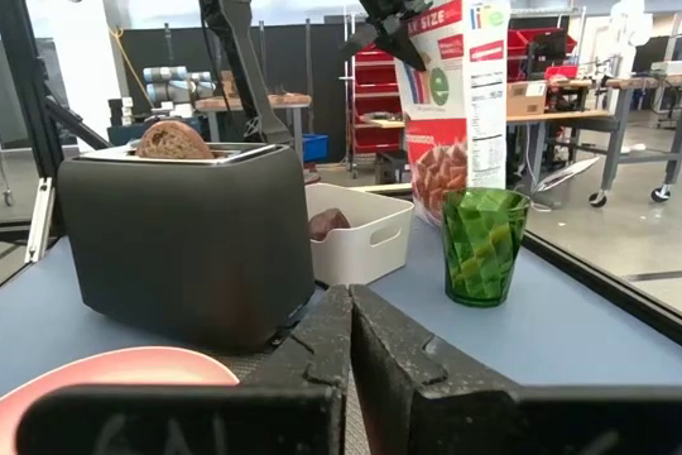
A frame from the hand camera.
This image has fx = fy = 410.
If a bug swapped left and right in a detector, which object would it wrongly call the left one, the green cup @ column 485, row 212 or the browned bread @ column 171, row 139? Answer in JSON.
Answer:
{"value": "the green cup"}
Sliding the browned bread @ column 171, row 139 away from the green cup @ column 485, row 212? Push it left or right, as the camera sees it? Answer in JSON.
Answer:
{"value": "left"}
